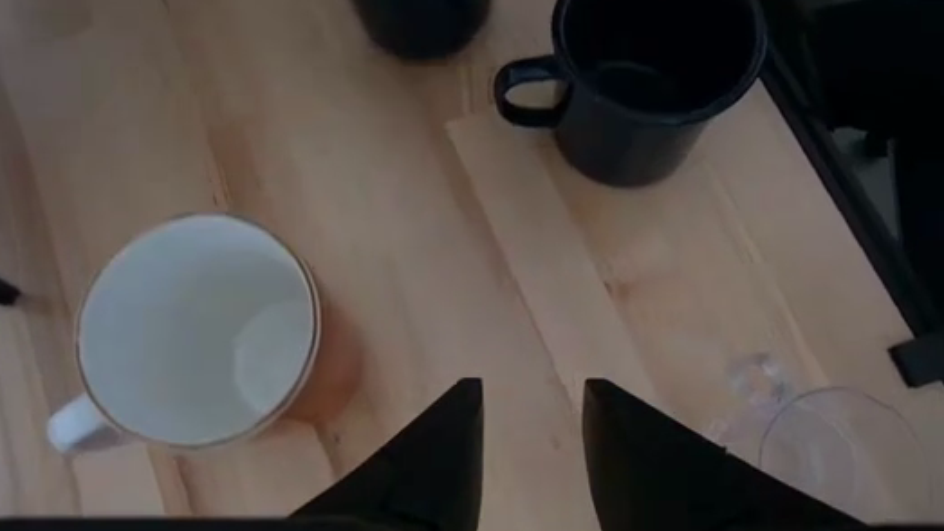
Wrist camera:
Query: in the photo, does the dark mug seen at <659, 40> have to go down or up to get to the white mug seen at <199, 320>?
Result: down
Query: Is the white mug seen at <199, 320> narrow enough to fit in the gripper, which opens to 70 millimetres? (Y/N)
Result: N.
Query: For a robot that picked up the dark mug seen at <659, 40>, which way would it carry it to reach the white mug seen at <199, 320>, left or right in the frame?
Result: left
Query: Reply with right or left: which side of the white mug seen at <199, 320> is the handle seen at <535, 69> on in the image?
Result: right
Query: The dark mug seen at <659, 40> is where the white mug seen at <199, 320> needs to go. Does it have to move closer to the camera or farther from the camera?
Result: farther
